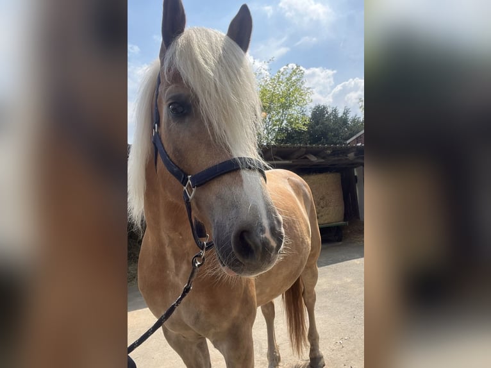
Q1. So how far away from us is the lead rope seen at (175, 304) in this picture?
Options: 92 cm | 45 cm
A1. 92 cm

